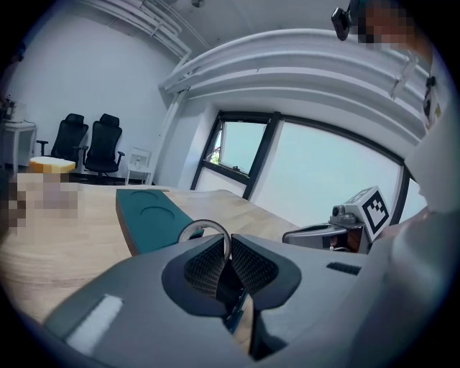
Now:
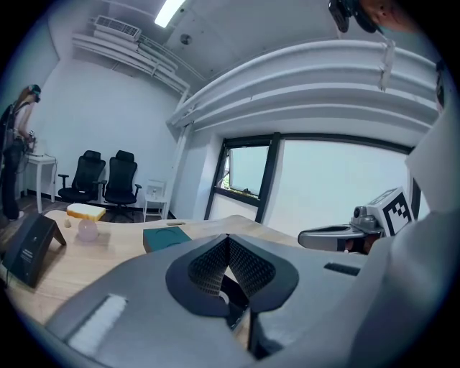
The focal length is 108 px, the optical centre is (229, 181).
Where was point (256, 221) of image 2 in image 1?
[244, 197]
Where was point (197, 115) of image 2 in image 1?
[194, 81]
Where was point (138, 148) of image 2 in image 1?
[125, 114]
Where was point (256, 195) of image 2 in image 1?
[246, 174]
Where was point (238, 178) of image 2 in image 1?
[229, 154]
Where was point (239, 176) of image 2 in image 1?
[231, 152]
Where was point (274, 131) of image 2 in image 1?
[274, 110]
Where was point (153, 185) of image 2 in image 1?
[137, 153]
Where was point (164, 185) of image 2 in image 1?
[150, 155]
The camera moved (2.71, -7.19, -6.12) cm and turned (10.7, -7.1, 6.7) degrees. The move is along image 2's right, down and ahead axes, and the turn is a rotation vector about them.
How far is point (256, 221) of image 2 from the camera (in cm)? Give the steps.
Match in image 1: (244, 197)
Lens distortion: small
Without the rotation = (244, 197) rotated by (-10.7, 7.1, -6.7) degrees = (262, 216)
Shift in x = 262 - 256 = 6 px, too small to triangulate
Depth by eye ~ 122.7 cm
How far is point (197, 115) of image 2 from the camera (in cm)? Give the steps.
Match in image 1: (194, 81)
Lens distortion: too large to triangulate
Depth by eye ~ 156.3 cm
